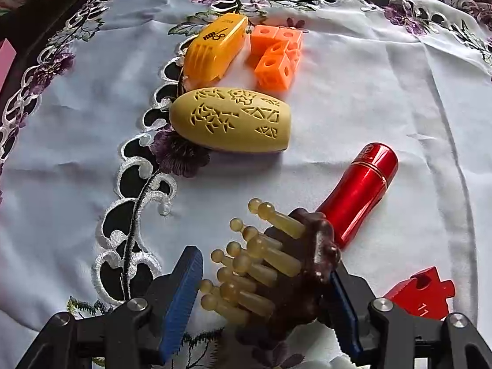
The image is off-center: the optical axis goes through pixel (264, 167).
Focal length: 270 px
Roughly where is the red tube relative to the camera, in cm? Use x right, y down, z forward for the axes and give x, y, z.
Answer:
(5.5, 0.4, 13.8)
